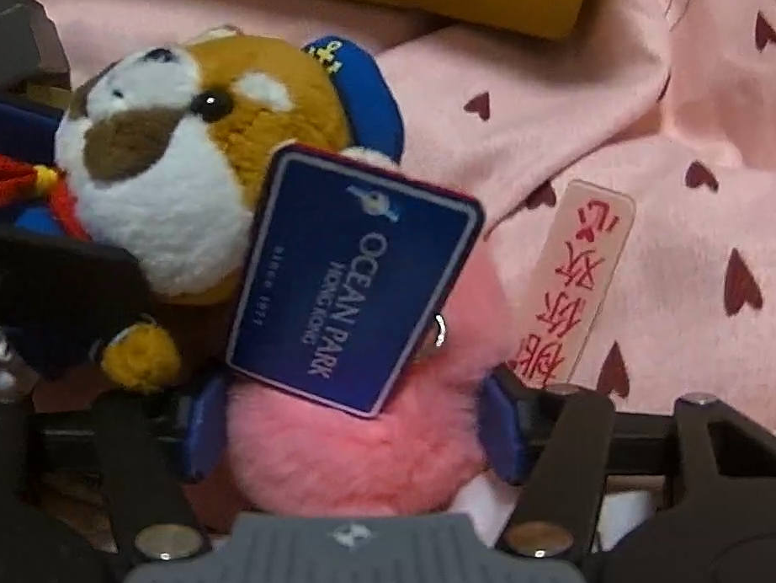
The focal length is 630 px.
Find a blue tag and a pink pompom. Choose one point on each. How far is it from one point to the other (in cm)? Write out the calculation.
Blue tag: pixel (351, 281), depth ≈ 9.5 cm
Pink pompom: pixel (351, 451), depth ≈ 10.2 cm
Difference across the image ≈ 3.1 cm
Depth difference = 10.2 − 9.5 = 0.7 cm
Straight-line distance = √(difference across the image² + depth difference²) = √(3.1² + 0.7²) = 3.2 cm
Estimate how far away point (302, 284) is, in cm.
9.6
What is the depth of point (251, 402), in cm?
10.5
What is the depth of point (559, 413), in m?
0.090
